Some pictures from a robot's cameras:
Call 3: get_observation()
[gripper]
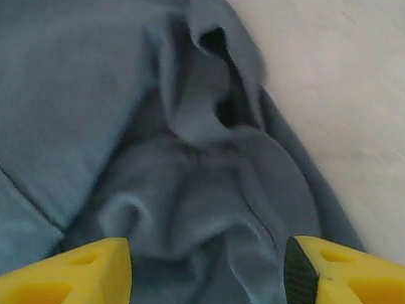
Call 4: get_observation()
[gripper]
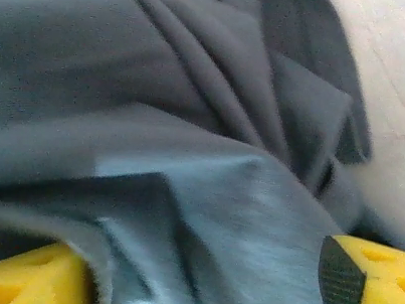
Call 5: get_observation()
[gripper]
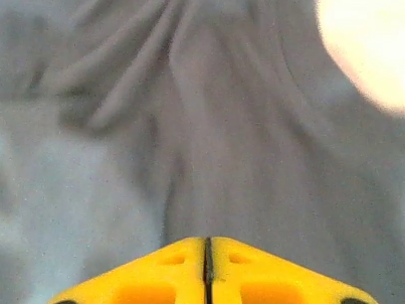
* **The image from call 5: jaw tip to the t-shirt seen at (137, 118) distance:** 20.6 cm
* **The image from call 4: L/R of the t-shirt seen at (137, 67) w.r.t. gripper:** left
